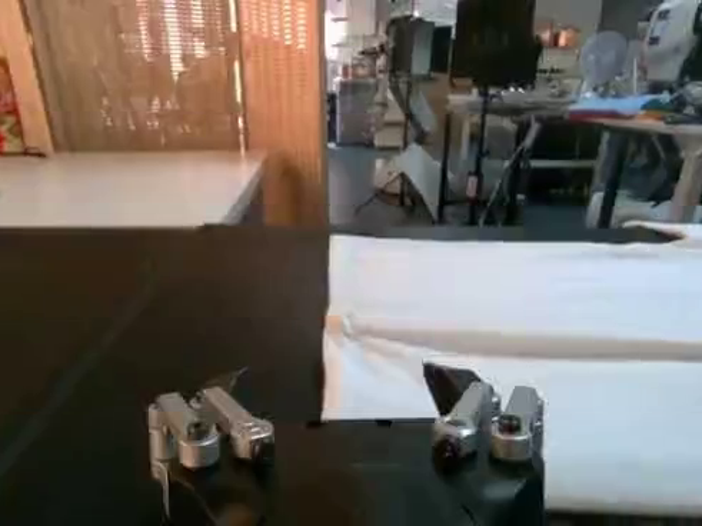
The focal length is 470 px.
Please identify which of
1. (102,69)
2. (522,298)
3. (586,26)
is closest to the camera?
(522,298)

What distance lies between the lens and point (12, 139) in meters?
1.007

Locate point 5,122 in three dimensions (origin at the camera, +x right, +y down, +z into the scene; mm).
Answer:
(-772, -314, 992)

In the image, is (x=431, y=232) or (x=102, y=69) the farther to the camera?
(x=102, y=69)

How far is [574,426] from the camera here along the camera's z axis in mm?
255

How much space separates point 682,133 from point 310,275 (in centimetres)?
158.7

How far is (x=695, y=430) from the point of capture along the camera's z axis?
0.253 meters

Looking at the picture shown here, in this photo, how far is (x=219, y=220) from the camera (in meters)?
0.579

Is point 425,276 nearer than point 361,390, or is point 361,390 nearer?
point 361,390

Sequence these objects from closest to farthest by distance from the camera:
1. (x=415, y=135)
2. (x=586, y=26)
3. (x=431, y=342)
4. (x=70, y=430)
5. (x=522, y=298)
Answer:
(x=70, y=430) → (x=431, y=342) → (x=522, y=298) → (x=415, y=135) → (x=586, y=26)

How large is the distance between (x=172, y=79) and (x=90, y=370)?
1077 millimetres

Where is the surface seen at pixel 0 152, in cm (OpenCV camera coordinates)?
(-79.1, -25.1, 100.5)

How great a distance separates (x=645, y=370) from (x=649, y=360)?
2.3cm

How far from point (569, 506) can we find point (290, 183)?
93.7cm

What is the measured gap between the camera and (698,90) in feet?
7.844

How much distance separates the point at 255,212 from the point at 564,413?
89.3cm

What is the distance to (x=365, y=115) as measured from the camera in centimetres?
622.7

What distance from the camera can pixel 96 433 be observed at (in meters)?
0.243

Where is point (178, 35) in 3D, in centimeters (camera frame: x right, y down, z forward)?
(-43.2, -56.8, 114.3)

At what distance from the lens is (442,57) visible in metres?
2.964

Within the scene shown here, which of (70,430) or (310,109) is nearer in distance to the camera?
(70,430)

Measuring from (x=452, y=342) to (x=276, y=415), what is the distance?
13.5cm

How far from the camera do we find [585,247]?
50.2cm
